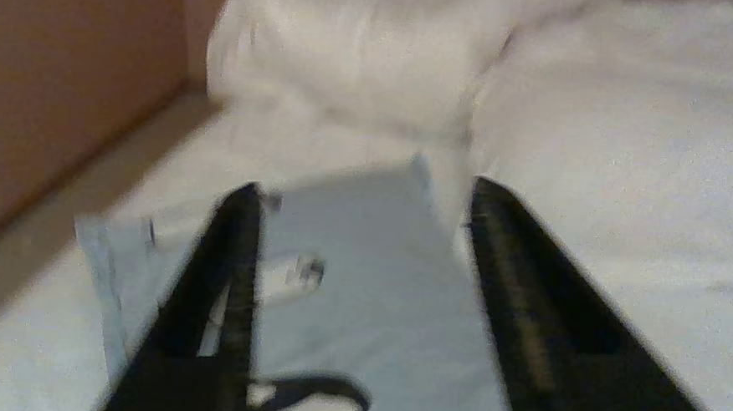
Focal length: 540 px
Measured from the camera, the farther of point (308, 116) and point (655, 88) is point (308, 116).
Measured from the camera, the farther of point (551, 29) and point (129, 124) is point (129, 124).
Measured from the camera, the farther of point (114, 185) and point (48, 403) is point (114, 185).
